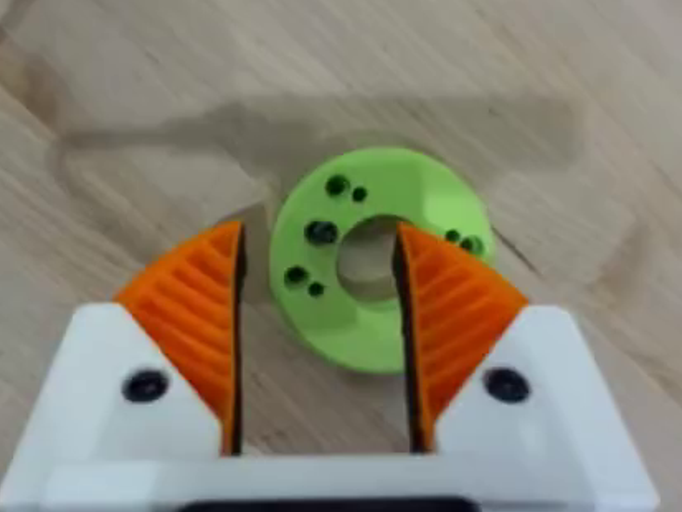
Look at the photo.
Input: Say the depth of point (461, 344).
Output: 0.156 meters
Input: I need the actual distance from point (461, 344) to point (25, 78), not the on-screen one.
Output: 0.192 meters
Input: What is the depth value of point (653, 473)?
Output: 0.282 meters
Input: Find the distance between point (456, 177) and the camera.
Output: 0.233 meters
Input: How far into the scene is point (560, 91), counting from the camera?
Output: 0.251 meters
